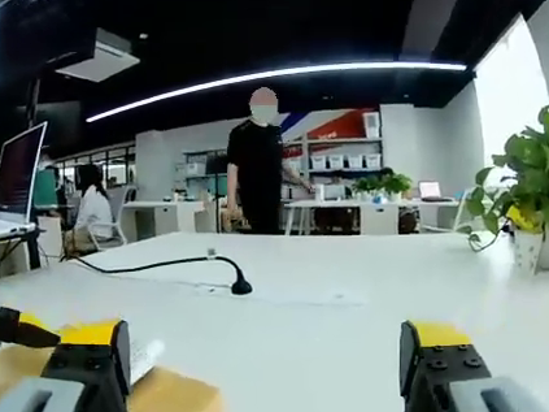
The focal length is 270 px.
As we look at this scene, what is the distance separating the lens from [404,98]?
4581mm

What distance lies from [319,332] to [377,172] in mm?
4848

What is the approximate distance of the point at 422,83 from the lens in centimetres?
400.4

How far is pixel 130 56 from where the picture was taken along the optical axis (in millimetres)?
2635

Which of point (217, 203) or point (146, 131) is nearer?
point (217, 203)

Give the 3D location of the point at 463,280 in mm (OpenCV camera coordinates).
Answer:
(373, 143, 431)

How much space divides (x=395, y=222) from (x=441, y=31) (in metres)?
2.44

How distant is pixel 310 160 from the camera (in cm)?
514.6

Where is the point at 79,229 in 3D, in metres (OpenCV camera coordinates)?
(-1.664, 0.200, 1.921)

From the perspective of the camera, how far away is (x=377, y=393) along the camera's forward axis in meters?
0.19

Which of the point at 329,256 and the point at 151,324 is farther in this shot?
the point at 329,256

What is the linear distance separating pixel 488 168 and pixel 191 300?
0.77m

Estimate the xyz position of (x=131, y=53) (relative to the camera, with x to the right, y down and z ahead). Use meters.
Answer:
(-1.719, -1.875, 2.656)

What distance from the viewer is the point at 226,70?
3.90 meters

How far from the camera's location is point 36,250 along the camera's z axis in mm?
585

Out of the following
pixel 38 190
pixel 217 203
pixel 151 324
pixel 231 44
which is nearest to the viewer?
pixel 151 324

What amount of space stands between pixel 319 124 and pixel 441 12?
3.38 metres

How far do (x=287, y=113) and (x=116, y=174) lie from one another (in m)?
3.96

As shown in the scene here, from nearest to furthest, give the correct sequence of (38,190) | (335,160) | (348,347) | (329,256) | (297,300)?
1. (348,347)
2. (297,300)
3. (329,256)
4. (38,190)
5. (335,160)

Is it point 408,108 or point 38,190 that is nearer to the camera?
point 38,190

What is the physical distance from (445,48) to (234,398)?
13.875 feet

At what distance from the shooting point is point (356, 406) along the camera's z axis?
0.18 meters

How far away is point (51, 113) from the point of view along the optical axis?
1.44 meters
